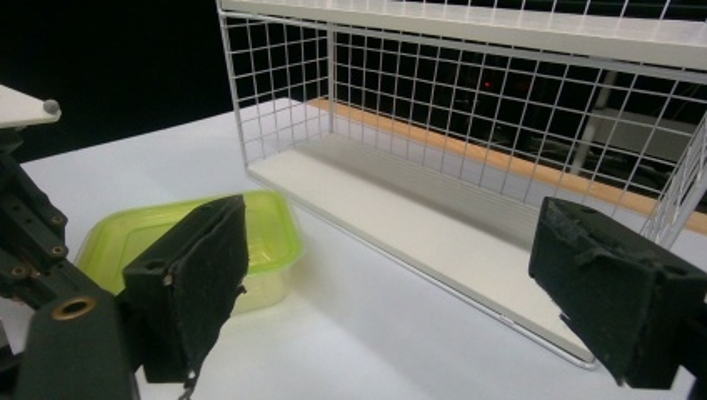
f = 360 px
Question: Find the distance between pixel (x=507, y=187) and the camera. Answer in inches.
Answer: The depth is 16.9 inches.

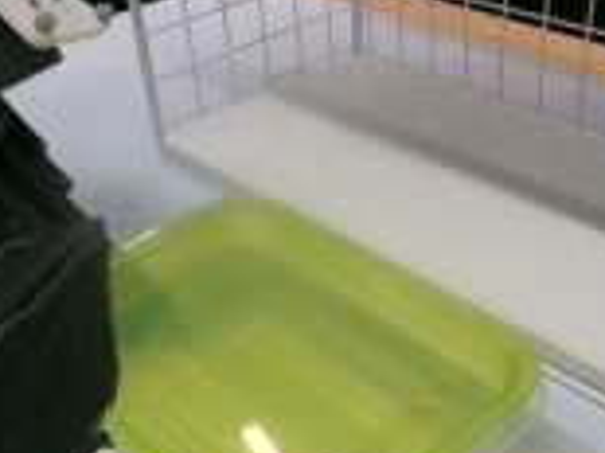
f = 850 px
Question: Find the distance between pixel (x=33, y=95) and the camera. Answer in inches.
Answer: The depth is 21.9 inches.

